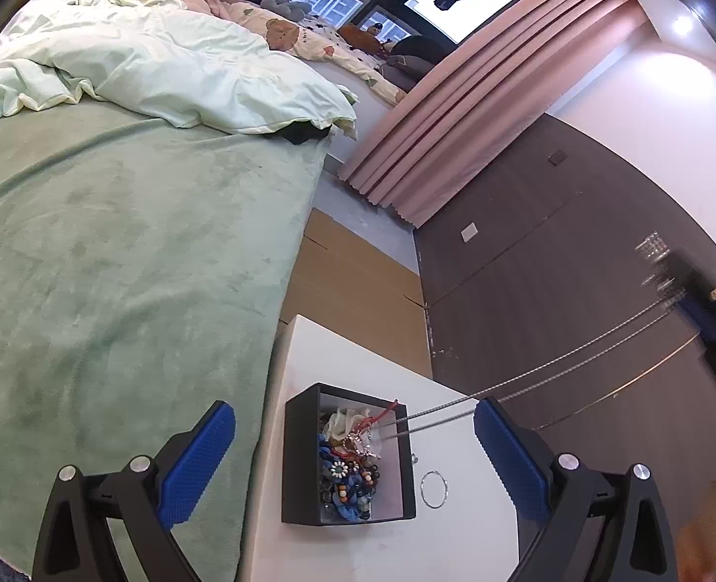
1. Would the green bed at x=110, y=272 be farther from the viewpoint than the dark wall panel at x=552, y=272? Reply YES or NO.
NO
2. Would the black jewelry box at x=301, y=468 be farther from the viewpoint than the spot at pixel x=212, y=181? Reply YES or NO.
NO
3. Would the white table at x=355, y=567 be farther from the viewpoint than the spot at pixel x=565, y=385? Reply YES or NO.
NO
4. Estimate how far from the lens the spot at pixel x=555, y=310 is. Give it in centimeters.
86.5 centimeters
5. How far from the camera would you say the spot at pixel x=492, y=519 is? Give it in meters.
0.332 meters
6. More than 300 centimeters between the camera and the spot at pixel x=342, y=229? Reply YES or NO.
NO
